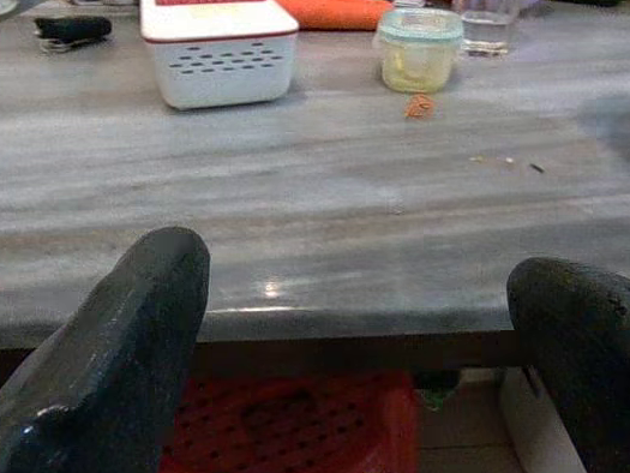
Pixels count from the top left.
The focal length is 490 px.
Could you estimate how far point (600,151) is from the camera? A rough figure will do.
11in
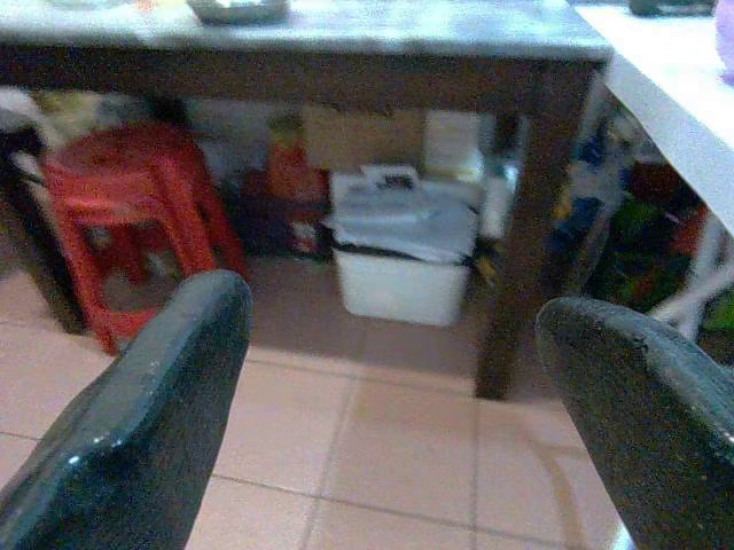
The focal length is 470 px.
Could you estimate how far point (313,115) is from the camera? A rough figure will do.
44in
